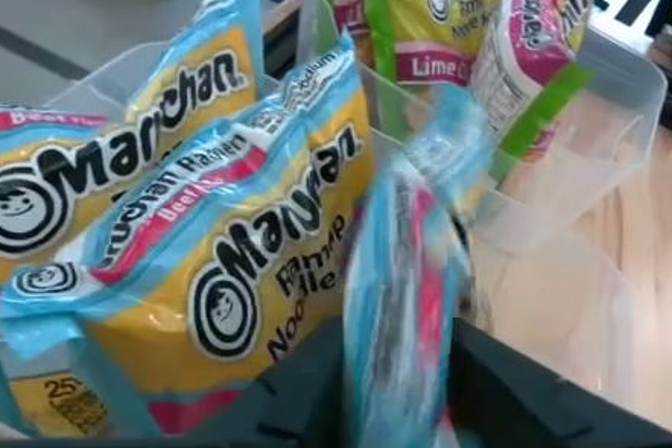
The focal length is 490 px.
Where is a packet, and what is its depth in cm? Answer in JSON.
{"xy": [187, 289], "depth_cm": 10.8}
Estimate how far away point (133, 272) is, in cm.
10.4
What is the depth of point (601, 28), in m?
0.54
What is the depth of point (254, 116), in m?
0.15
